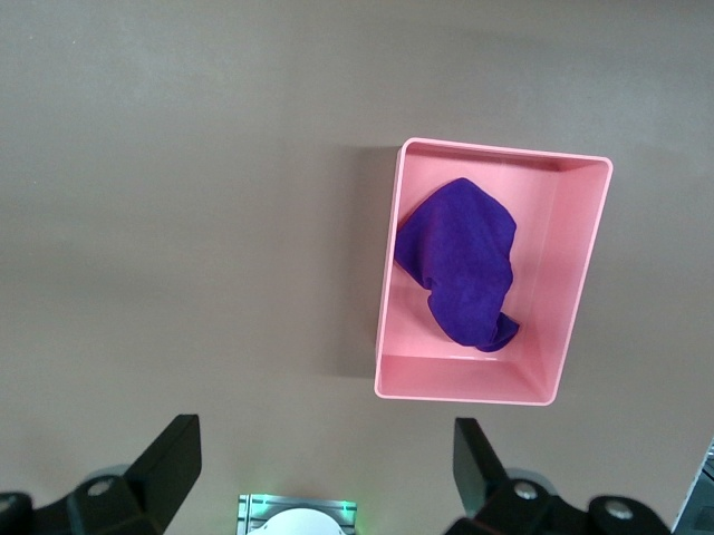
find the forward offset of the deep purple cloth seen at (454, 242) from the fingertips along the gripper's pointing direction
In m, please.
0.413
To get the tool pointing straight at the deep purple cloth, which way do I go and by how much? In m, please. Use signs: + is left and up.
(-0.140, 0.048)
